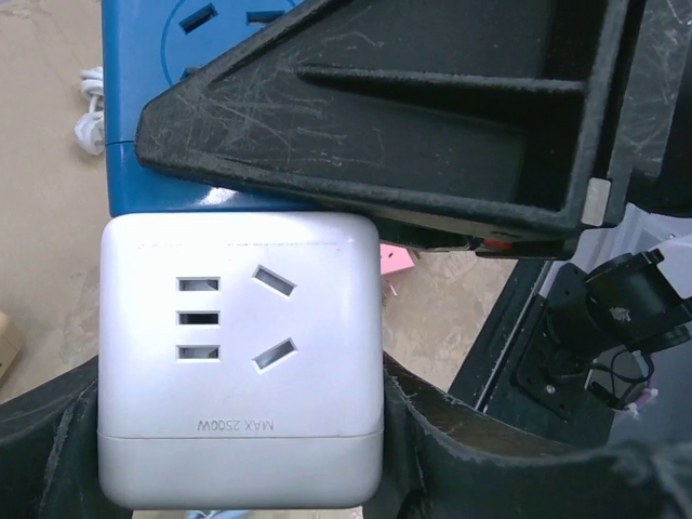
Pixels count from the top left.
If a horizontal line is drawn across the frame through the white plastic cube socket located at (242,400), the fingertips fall above it.
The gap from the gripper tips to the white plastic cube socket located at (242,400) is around 6cm.
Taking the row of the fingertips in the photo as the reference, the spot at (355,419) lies below it.
